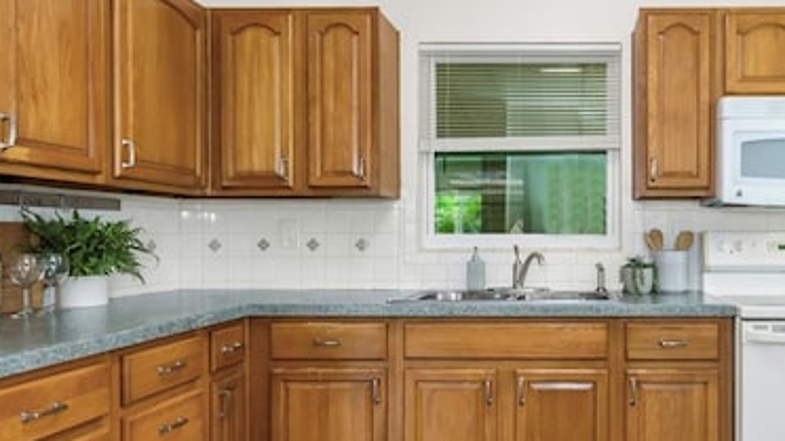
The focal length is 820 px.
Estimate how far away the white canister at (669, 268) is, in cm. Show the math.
Opposite edges: (671, 249), (671, 293)
Actual span ≈ 18.9 cm
Span in pixels = 293 − 249 = 44 px
Depth = focal length × actual span ÷ span in pixels = 820 × 18.9 ÷ 44 = 352.2 cm
